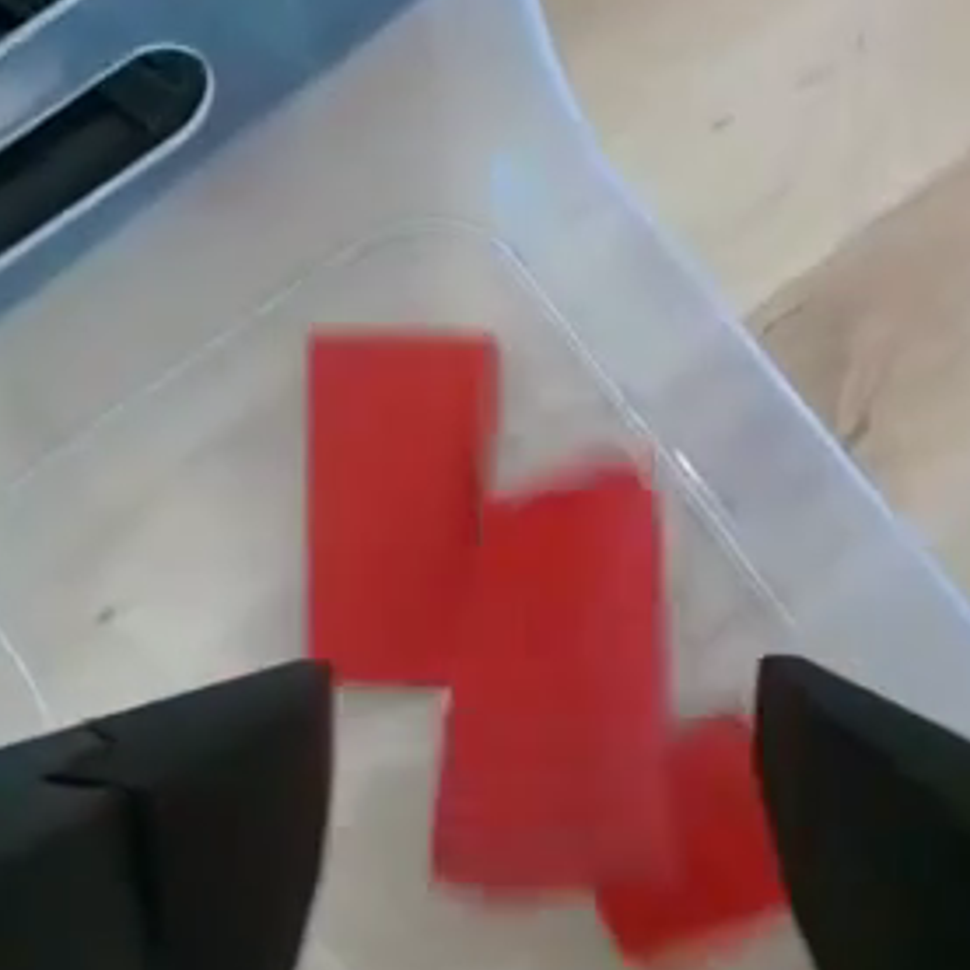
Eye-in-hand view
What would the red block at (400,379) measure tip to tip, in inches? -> 2.4 in
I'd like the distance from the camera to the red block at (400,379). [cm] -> 20.0 cm
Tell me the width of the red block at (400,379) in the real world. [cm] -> 3.0 cm
